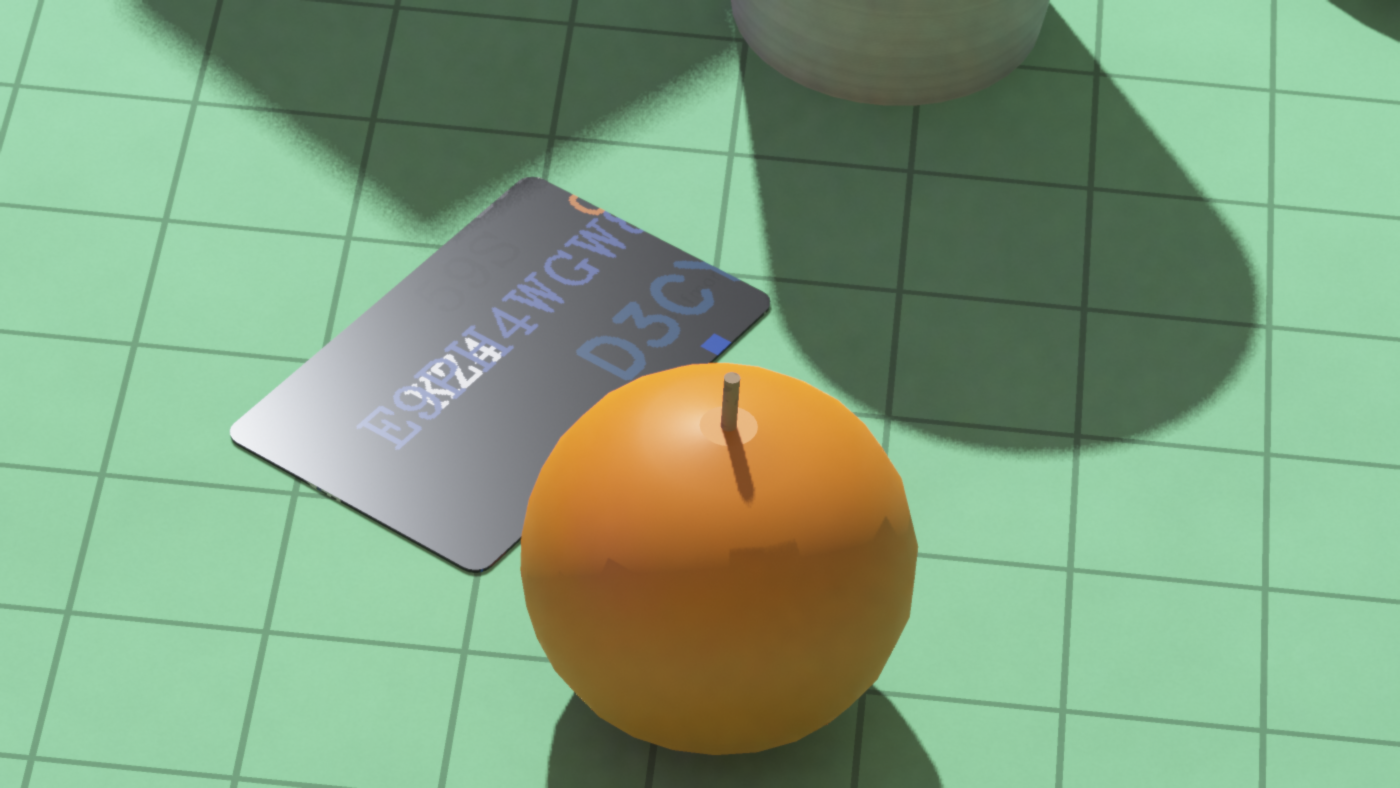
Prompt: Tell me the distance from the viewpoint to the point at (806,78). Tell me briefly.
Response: Estimated at 955 mm.

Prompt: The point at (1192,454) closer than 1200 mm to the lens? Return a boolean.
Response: true

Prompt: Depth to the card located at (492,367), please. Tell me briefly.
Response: 897 mm.

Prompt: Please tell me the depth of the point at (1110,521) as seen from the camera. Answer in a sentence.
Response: The depth is 879 mm.

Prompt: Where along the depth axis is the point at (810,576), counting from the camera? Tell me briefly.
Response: Depth: 799 mm.

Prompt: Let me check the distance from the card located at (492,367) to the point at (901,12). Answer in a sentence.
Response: They're about 102 mm apart.

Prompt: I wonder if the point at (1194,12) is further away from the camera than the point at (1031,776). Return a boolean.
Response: true

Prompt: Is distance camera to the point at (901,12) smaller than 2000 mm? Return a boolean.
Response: true

